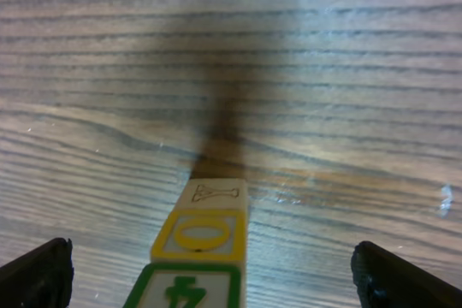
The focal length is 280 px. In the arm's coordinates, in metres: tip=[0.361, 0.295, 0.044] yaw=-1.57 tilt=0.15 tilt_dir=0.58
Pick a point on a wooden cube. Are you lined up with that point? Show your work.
Wooden cube: at (174, 285)
Where the gripper would land: (228, 191)
Error right in the image: about -0.010 m
Error up in the image: about 0.005 m (as if seen from straight overhead; perspective puts the point's pixel below the landing spot)
Image right, in the arm's axes = (cos(yaw), sin(yaw)) = (cos(-1.57), sin(-1.57)) = (0.001, -1.000)
Image up, in the arm's axes = (-sin(yaw), cos(yaw)) = (1.000, 0.001)
Move = error right * image right + error up * image up = -0.010 * (0.001, -1.000) + 0.005 * (1.000, 0.001) = (0.005, 0.010) m
New position = tip + move = (0.361, 0.295) + (0.005, 0.010) = (0.366, 0.305) m
Length of the move = sqrt(0.005^2 + 0.010^2) = 0.011 m
Lined up (within 0.02 m)? 0.011 < 0.02, so yes
